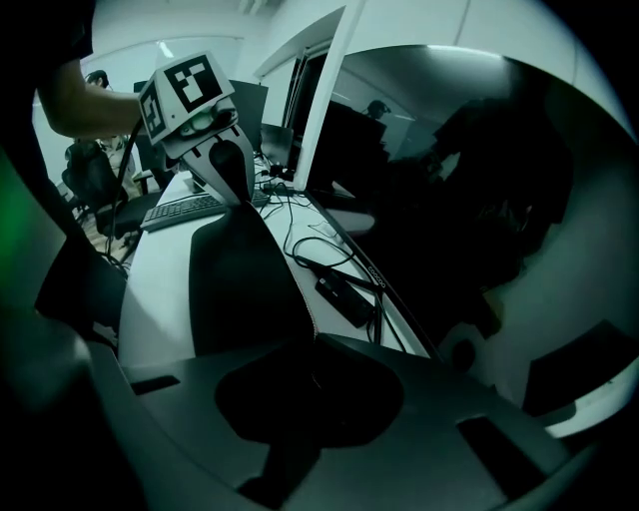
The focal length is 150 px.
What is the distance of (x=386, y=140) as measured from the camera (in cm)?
17.6

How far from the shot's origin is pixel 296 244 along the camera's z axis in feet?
1.33

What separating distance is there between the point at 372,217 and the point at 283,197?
46.0cm

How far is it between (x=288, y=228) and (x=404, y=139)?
37.5cm

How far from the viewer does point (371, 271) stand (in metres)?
0.26

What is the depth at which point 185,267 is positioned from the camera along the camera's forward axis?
0.27 meters

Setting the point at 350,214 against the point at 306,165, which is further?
the point at 306,165

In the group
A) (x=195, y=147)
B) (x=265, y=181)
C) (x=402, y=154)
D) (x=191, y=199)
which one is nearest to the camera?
(x=195, y=147)

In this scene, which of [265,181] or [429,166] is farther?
[265,181]

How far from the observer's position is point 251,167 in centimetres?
18.5

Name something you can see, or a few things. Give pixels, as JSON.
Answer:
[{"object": "black sheet", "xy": [240, 278]}]

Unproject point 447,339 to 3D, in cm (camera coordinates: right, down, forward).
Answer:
(17.4, 10.9, 15.0)

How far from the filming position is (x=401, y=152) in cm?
16.4

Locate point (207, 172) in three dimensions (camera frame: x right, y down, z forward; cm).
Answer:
(-13.0, -10.2, 13.9)

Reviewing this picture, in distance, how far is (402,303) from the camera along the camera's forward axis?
0.21 meters

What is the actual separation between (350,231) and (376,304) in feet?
0.57

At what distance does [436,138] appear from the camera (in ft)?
0.40

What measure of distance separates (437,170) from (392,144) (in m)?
0.08
